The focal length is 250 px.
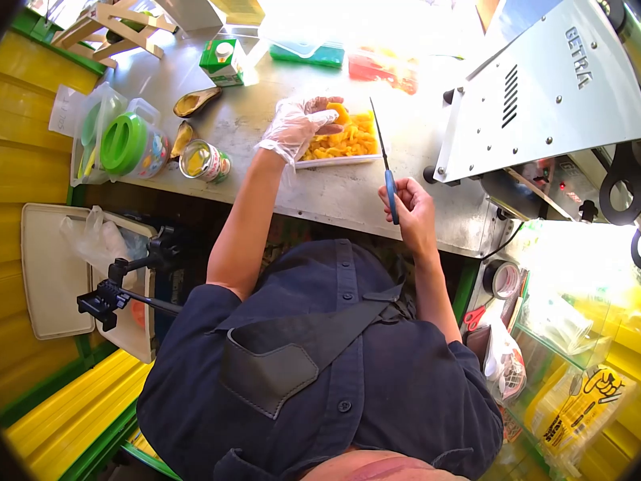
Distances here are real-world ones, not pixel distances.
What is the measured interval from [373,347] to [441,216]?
0.383 metres

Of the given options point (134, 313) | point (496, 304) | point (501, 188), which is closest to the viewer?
point (501, 188)

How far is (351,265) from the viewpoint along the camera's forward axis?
1.269 ft

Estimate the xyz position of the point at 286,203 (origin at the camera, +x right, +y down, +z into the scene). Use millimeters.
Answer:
(-69, -76, 504)

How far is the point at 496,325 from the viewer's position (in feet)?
1.638

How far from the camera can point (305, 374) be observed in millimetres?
191

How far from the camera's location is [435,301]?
0.366 meters

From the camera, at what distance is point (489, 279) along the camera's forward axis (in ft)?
1.645

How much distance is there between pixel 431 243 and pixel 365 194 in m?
0.190

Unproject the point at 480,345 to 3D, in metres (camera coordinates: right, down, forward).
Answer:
(0.408, 0.276, 0.497)

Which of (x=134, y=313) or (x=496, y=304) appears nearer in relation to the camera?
(x=496, y=304)

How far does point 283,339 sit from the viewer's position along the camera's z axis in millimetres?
226

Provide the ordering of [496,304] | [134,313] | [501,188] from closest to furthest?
1. [501,188]
2. [496,304]
3. [134,313]

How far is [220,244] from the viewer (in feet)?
1.194

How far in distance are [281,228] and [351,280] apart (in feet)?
3.478

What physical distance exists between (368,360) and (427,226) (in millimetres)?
231

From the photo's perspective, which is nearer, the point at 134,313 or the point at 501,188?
the point at 501,188

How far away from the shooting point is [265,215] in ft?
1.218

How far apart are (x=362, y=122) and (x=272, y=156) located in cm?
24.8

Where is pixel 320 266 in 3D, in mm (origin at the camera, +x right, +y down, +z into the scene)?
(0, 39, 376)

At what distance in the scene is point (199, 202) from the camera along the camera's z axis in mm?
1166

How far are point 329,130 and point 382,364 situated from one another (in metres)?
0.347
